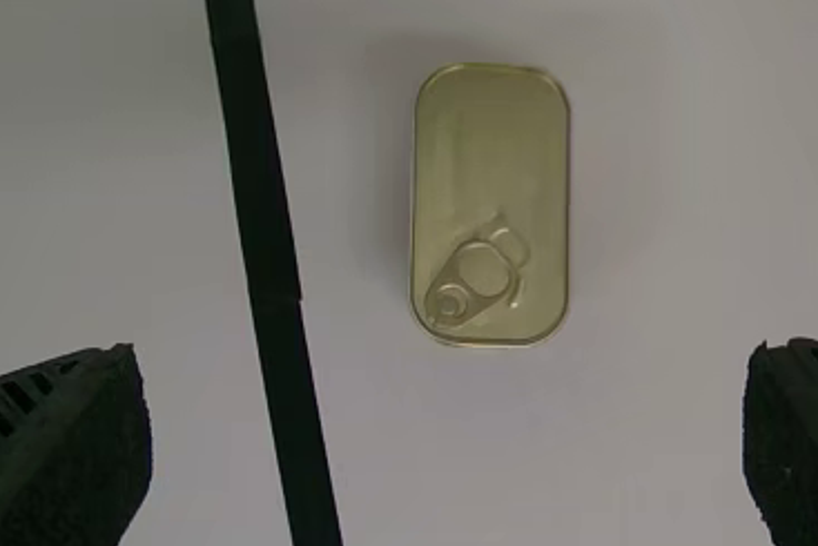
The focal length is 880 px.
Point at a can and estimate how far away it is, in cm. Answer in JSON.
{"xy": [491, 121], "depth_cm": 31.0}
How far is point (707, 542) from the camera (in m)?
0.350
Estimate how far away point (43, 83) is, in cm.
33.8
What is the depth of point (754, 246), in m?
0.367
